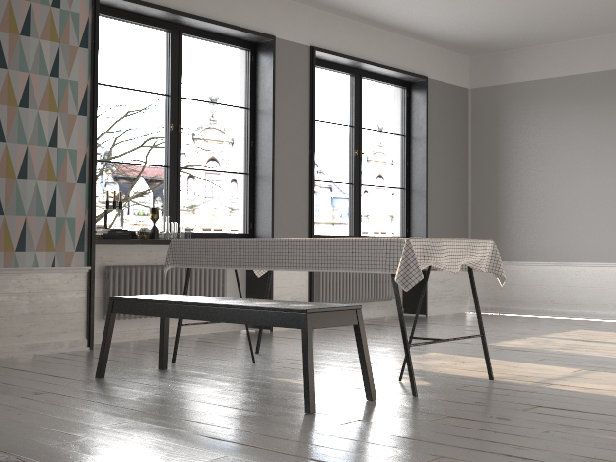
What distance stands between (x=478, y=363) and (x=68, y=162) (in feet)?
10.5

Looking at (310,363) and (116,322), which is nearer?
(310,363)

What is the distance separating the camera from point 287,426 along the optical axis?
3636mm

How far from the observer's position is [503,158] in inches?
385

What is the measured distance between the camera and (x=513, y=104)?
969 cm

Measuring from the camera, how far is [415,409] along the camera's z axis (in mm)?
3970

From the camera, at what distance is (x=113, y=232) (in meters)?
6.63

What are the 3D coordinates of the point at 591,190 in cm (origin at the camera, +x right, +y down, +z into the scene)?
(300, -43, 901)

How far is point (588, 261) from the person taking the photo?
9.03 metres

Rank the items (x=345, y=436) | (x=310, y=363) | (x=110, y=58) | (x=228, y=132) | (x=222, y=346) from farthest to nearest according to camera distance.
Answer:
(x=228, y=132)
(x=110, y=58)
(x=222, y=346)
(x=310, y=363)
(x=345, y=436)

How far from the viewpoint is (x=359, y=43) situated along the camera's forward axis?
867 centimetres

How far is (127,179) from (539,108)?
1419 inches

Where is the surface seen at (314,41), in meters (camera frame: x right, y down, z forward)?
(0.07, -1.78, 8.21)

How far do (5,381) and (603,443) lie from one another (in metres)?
3.24

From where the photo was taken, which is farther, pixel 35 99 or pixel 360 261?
pixel 35 99

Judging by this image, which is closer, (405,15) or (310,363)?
(310,363)

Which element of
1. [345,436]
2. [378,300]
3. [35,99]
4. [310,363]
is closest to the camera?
[345,436]

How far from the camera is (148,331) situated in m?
7.17

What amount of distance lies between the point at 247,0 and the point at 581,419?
5108mm

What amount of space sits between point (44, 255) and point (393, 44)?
4470 millimetres

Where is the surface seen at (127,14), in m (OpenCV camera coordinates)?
(-1.41, -1.70, 6.96)

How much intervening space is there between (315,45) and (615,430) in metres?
5.54

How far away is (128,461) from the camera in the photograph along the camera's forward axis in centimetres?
307
